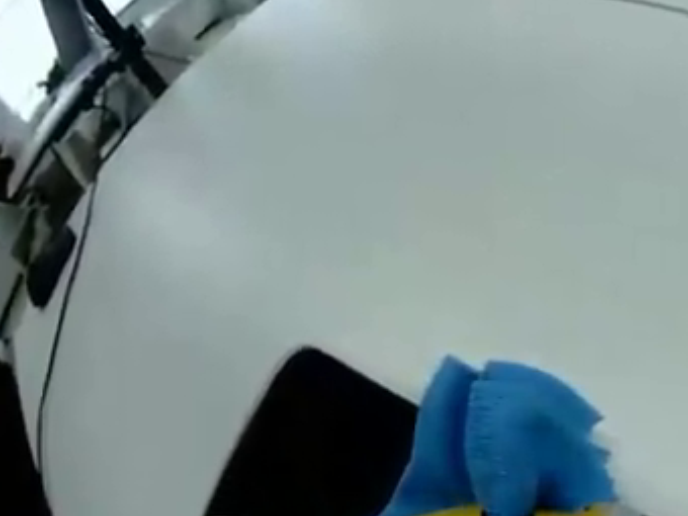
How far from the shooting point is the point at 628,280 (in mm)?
134

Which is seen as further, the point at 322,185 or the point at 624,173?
the point at 322,185

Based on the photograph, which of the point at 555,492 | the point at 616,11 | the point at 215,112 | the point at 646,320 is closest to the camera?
the point at 555,492

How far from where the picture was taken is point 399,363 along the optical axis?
0.534 feet

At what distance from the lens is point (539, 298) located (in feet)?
0.487

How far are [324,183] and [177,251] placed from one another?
12.4 centimetres

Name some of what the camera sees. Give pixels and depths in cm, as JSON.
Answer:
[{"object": "blue cleaning cloth", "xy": [502, 446], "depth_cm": 9.2}]

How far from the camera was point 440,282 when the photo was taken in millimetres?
174

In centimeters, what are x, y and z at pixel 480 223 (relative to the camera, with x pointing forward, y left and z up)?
(18.0, -5.9, 1.6)

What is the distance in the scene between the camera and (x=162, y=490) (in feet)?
0.636

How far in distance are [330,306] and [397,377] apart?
0.164 ft

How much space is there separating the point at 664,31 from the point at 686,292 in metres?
0.210

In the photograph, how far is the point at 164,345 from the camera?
0.247 meters

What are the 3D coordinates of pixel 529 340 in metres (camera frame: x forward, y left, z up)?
(0.141, -0.066, -0.030)

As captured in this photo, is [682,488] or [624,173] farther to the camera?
[624,173]

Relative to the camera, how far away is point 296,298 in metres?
0.208

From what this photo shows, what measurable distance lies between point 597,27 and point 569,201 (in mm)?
168

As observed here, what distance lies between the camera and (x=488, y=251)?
0.558 ft
